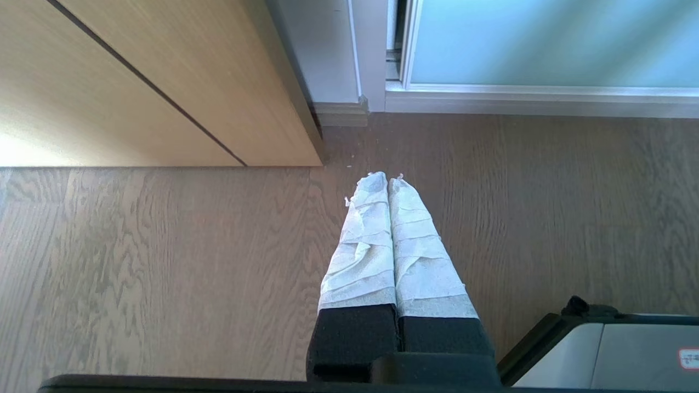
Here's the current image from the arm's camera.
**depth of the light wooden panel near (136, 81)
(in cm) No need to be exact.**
about 40 cm

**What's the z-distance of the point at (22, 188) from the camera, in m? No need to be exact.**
about 0.74 m

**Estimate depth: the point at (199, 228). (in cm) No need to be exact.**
about 69 cm

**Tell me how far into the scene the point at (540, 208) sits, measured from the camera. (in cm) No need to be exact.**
about 68 cm

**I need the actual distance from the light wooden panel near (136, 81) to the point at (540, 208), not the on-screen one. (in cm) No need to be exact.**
about 68 cm

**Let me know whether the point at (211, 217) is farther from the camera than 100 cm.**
no

